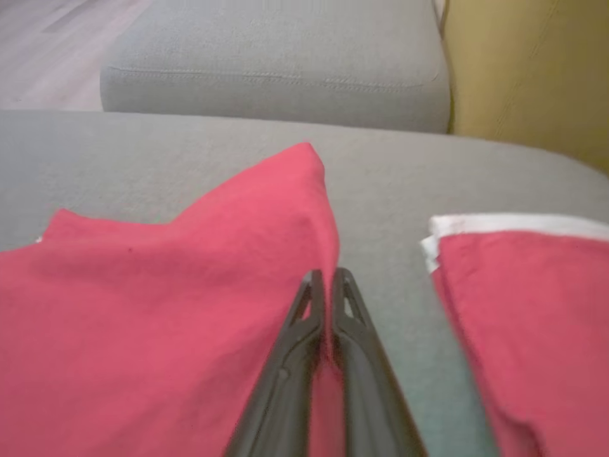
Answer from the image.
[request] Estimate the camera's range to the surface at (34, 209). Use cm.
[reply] 23.7 centimeters
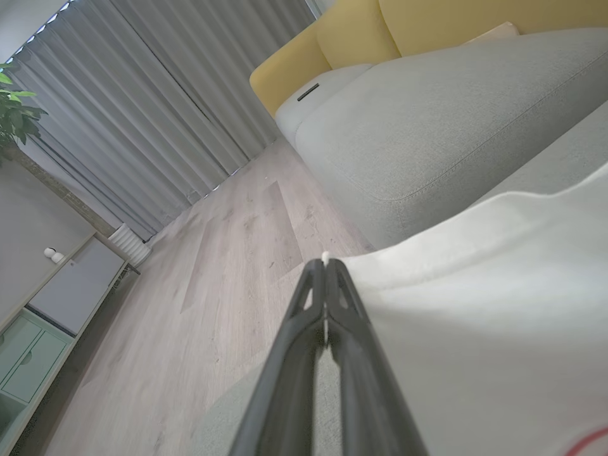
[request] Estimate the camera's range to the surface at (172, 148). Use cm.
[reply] 349.0 centimeters
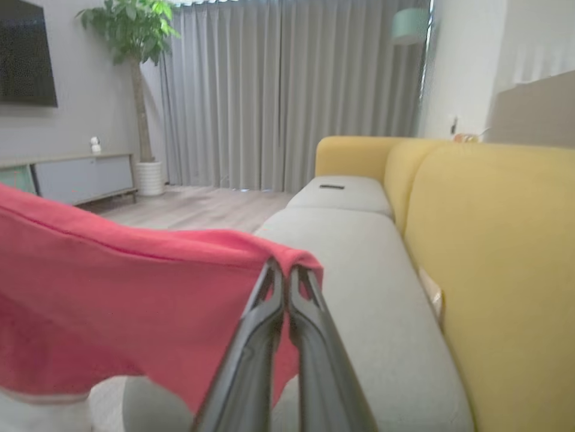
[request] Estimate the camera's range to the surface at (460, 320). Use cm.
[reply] 55.2 centimeters
